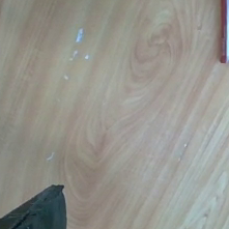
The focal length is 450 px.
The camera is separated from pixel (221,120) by 304 millimetres.
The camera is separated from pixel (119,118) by 297 millimetres.
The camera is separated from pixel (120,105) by 295 millimetres.
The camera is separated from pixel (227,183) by 314 millimetres.
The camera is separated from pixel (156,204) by 312 millimetres.
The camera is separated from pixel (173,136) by 303 millimetres.
